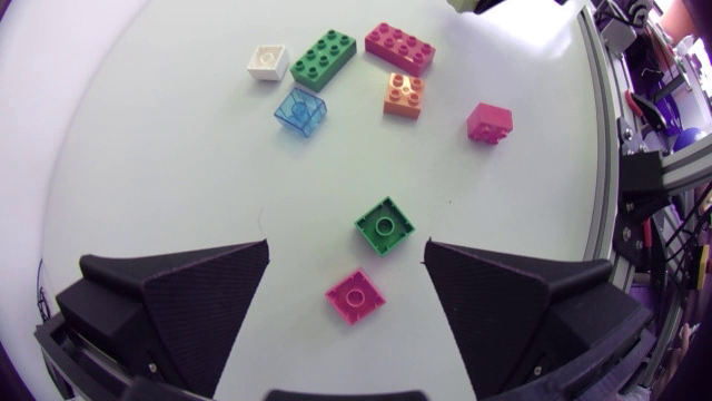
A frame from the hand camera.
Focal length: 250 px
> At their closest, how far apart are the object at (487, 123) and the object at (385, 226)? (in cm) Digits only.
9.2
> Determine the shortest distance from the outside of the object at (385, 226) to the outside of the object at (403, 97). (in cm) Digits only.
7.3
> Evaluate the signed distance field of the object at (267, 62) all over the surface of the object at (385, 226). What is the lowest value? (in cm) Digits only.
14.8
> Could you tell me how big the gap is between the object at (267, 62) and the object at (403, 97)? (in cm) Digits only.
10.0
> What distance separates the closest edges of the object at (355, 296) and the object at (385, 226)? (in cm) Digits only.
1.8
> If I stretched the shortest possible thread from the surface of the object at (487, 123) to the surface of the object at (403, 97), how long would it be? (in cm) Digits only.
4.5
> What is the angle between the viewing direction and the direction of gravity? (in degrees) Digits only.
9
